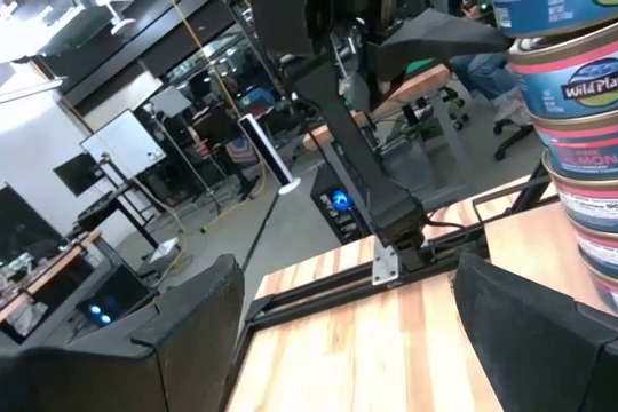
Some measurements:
The lateral shift required before the jaws line up with the can located at (588,73) is 12.2 cm right.
In the pointing direction, the distance still to close between the jaws and the can located at (588,73) is 9.2 cm.
In the tool frame, the up-or-down offset from the tool line to the can located at (588,73) is 5.7 cm up.
